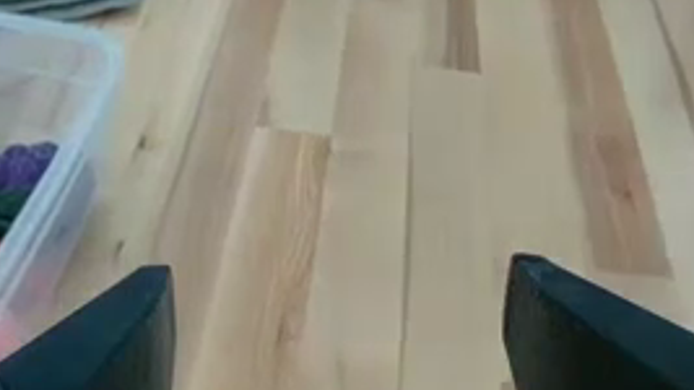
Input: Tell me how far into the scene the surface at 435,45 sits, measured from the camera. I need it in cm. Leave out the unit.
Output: 56
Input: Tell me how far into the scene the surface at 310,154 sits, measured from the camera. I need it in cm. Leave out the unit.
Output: 47
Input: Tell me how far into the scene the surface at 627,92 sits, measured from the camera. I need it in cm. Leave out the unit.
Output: 55
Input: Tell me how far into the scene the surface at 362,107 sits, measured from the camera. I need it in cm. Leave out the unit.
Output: 50
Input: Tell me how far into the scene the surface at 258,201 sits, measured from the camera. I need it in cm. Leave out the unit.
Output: 44
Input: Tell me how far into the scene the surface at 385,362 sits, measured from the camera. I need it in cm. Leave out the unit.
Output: 38
